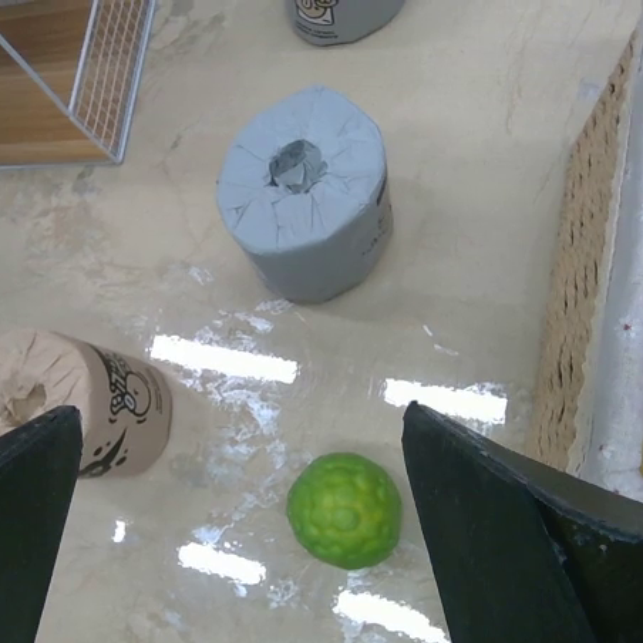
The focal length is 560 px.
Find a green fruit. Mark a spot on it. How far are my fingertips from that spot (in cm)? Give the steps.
Where the fingertips would meet: at (239, 417), depth ≈ 14.9 cm
Green fruit: at (344, 498), depth ≈ 34.0 cm
Forward = object depth − fingertip depth = 34.0 − 14.9 = 19.1 cm
Right of the fingertips ≈ 6.2 cm
Down from the fingertips ≈ 7.2 cm
Distance = √(forward² + right² + down²) = √(19.1² + 6.2² + 7.2²) = 21.3 cm
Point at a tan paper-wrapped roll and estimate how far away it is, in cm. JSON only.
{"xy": [32, 370], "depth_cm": 37.4}
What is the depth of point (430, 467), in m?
0.13
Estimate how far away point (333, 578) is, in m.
0.40
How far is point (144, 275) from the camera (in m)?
0.50
